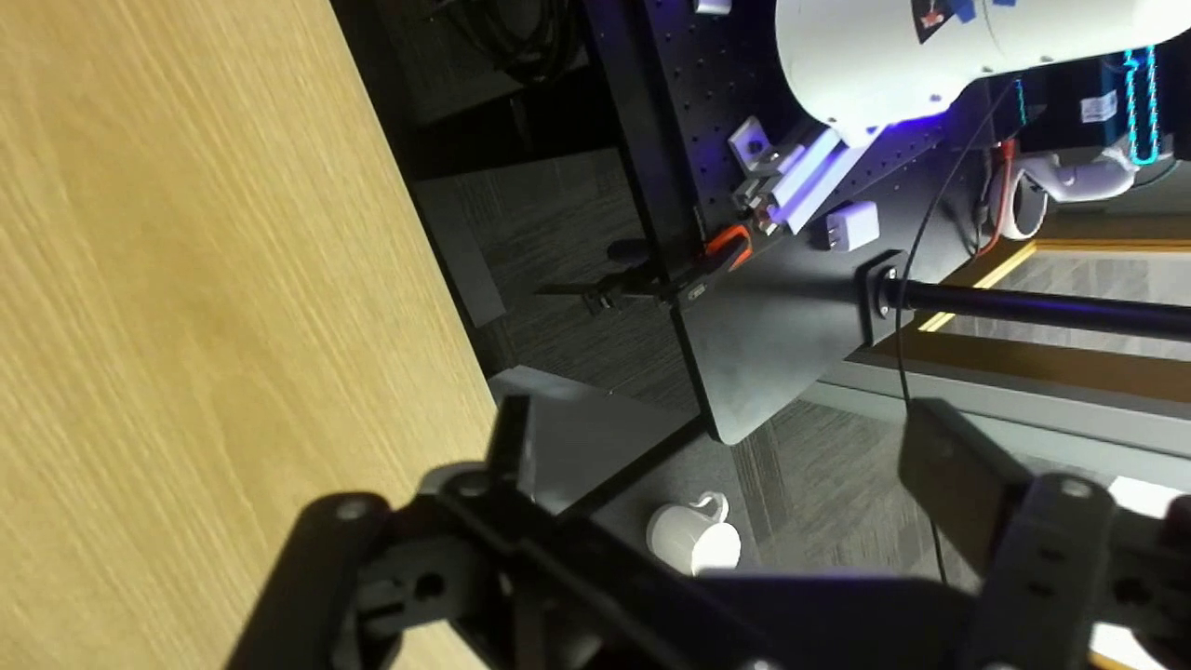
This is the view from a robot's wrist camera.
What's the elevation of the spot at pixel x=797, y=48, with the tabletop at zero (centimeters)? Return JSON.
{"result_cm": 6.7}

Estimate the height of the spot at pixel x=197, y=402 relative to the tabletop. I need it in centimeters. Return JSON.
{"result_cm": 0.0}

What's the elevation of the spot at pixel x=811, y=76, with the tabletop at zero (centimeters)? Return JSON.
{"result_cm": 7.2}

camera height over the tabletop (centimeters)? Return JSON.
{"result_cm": 42.5}

